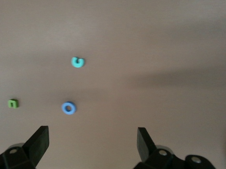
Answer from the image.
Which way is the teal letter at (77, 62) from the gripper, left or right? Left
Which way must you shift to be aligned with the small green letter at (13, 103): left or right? Left
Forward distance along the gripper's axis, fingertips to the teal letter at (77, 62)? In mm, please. About 176 millimetres
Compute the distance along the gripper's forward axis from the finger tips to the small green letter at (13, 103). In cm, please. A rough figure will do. About 23 centimetres
